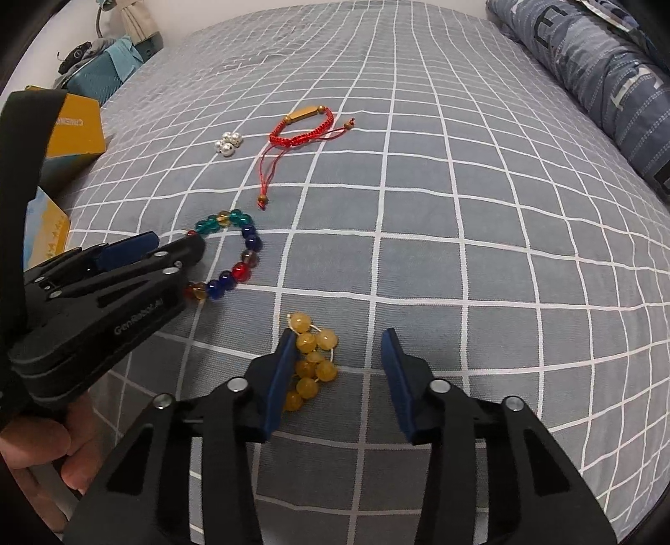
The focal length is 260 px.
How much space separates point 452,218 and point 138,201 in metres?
0.26

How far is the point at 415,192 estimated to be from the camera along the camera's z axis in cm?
15.7

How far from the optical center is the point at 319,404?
10.7 cm

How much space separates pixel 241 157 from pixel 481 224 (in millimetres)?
189

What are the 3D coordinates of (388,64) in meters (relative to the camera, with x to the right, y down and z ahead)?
(0.074, -0.331, 0.307)

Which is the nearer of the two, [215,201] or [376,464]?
[376,464]

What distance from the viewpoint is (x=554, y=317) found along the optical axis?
113 millimetres

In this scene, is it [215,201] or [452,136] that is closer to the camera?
[215,201]

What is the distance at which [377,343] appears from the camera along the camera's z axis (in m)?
0.12

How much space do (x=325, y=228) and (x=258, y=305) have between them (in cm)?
5.7

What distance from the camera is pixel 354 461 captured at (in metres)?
0.09

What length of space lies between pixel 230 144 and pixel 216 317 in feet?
0.50

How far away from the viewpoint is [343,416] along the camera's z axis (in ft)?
0.34

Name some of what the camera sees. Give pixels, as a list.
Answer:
- yellow bead bracelet (313,356)

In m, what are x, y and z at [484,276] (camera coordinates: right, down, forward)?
(0.079, 0.002, 0.129)

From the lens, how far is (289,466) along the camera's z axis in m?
0.09

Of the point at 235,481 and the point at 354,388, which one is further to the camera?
the point at 354,388

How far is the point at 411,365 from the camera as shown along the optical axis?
89mm
